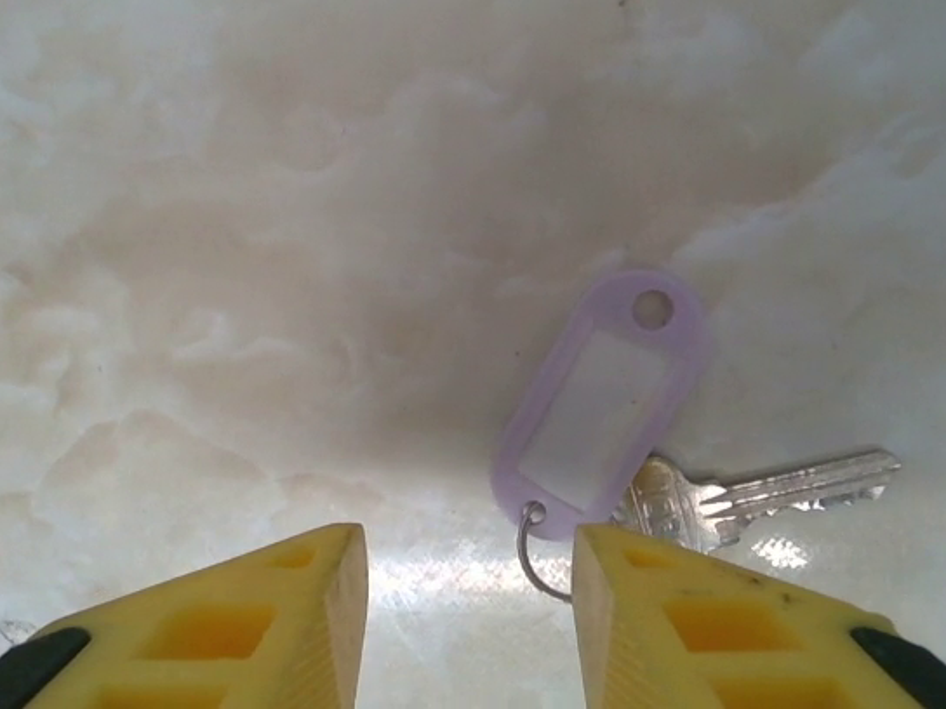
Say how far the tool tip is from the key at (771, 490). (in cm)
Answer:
5 cm
